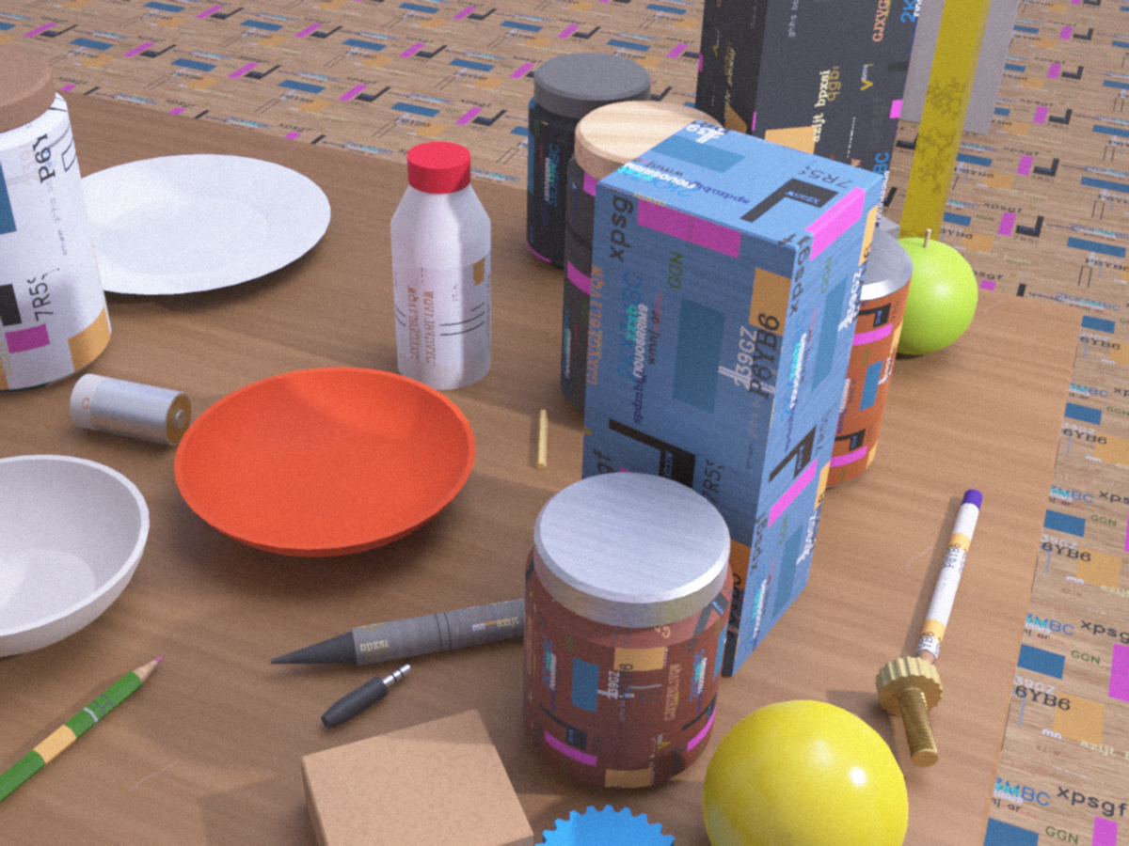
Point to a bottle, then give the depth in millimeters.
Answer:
(441, 271), 646 millimeters

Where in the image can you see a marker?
[416,635]

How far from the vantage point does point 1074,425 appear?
2.301 metres

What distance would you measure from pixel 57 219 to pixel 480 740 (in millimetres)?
338

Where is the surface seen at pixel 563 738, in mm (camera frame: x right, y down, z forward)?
(-1, 111, 476)

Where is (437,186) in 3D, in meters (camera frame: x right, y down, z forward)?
(-0.059, -0.111, 0.630)

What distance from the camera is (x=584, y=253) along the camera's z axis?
615 millimetres

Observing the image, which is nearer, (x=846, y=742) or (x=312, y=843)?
(x=846, y=742)

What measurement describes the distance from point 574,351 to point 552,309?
10.6 centimetres

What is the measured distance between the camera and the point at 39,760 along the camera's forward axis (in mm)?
483

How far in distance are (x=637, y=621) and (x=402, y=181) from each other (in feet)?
1.664

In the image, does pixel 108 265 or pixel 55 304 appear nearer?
pixel 55 304

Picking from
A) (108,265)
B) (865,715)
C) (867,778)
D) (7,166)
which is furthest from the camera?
(108,265)

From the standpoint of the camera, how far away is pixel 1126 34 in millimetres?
3855

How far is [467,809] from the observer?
44.8cm

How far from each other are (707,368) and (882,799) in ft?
0.496

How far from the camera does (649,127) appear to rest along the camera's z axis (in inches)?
23.88

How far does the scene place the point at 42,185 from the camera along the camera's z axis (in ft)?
2.043

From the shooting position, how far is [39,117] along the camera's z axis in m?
0.617
